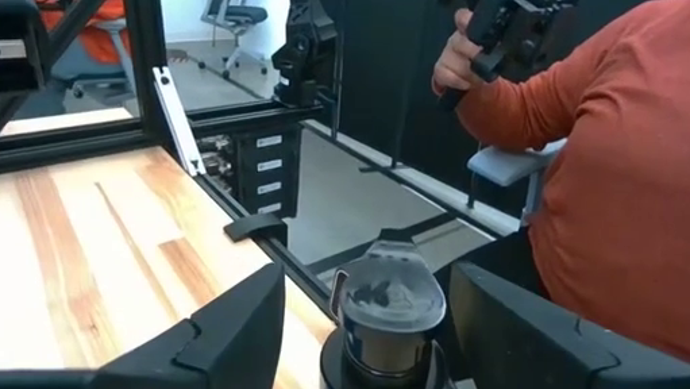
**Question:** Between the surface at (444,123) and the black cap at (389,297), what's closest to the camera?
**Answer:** the black cap at (389,297)

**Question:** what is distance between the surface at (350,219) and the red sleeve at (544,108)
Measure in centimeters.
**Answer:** 135.5 cm

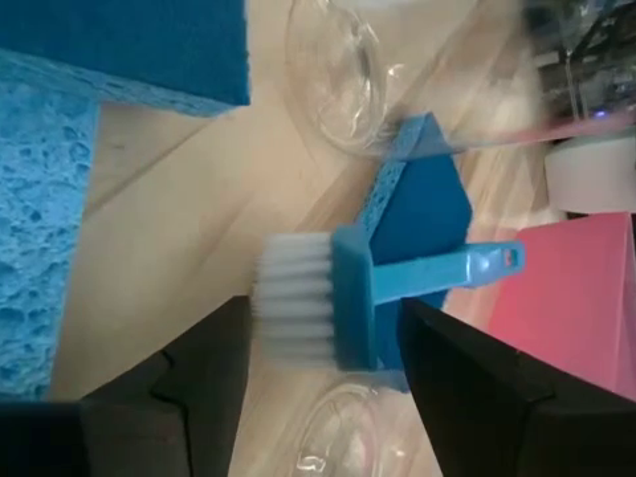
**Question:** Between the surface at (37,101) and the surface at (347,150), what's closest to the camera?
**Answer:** the surface at (37,101)

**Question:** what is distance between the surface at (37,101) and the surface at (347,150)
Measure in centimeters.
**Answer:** 11.0 cm

